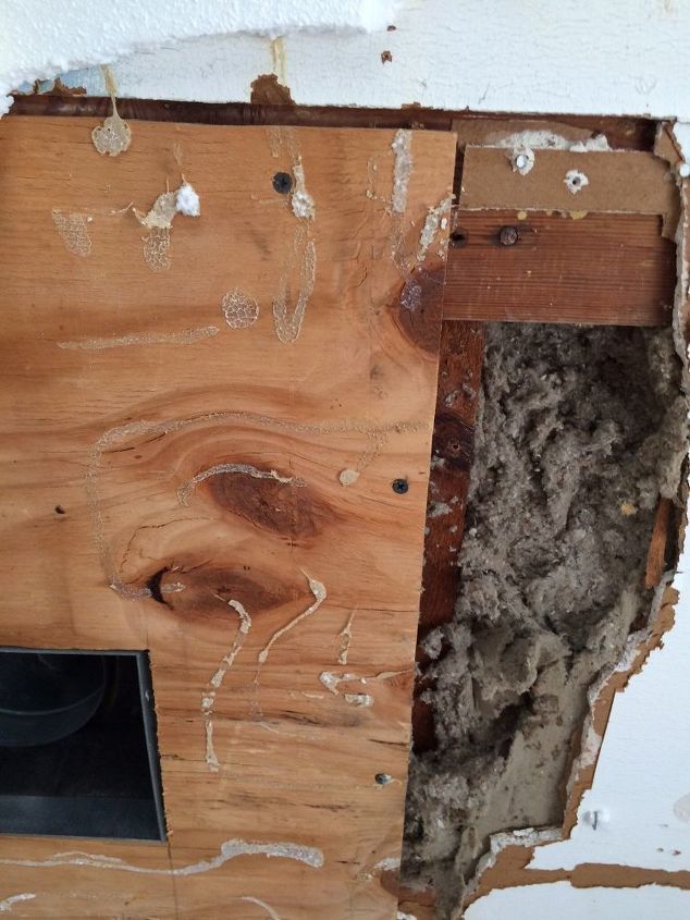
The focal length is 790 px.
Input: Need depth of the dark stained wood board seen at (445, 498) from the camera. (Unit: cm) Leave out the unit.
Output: 37.1
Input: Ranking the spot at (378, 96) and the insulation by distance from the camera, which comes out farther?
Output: insulation
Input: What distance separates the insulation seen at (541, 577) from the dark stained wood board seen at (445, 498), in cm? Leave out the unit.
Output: 6.4
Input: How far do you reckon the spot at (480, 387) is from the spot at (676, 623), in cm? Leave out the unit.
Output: 14.6
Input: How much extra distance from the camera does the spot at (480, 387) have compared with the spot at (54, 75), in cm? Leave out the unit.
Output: 5.7
